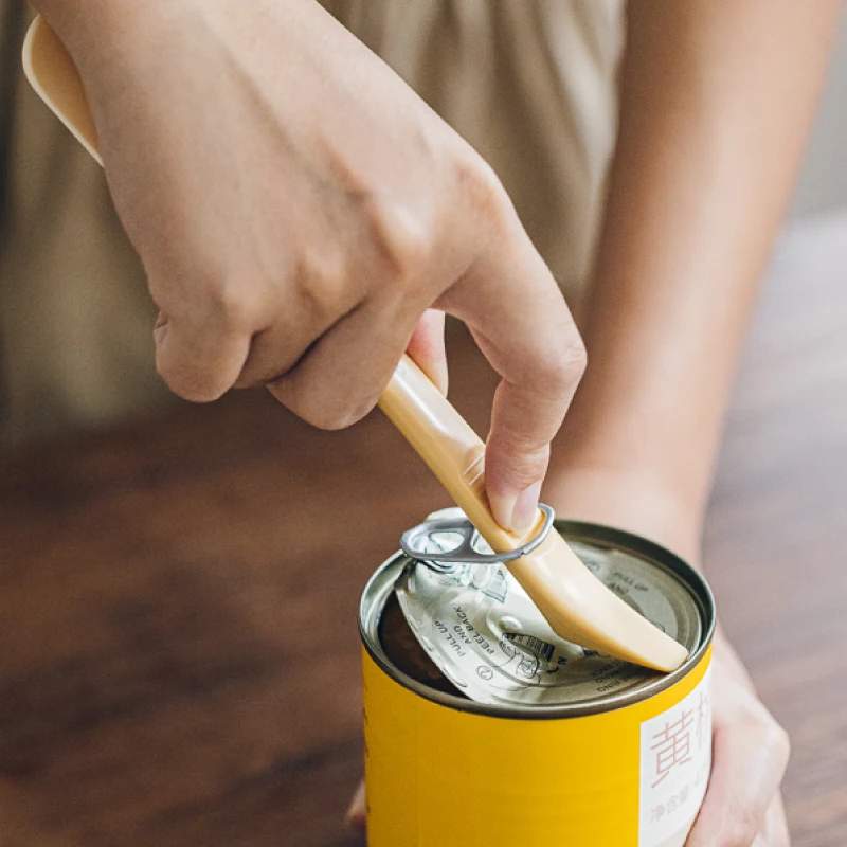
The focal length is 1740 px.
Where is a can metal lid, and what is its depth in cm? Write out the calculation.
Pixel: (527, 646)
Opposite edges: (365, 640), (712, 617)
Span in the image = √((712 - 365)² + (640 - 617)²) = 348 px
Physical span ≈ 7.4 cm
Distance from the camera = focal length · physical span / span in the image = 1740 · 7.4 / 348 = 37.0 cm
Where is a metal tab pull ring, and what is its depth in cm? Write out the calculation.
Pixel: (465, 543)
Opposite edges: (400, 544), (546, 536)
Span in the image = √((546 - 400)² + (544 - 536)²) = 146 px
Physical span ≈ 3.1 cm
Distance from the camera = focal length · physical span / span in the image = 1740 · 3.1 / 146 = 36.9 cm
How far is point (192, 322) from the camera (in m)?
0.33
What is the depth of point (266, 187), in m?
0.32
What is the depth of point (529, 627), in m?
0.37
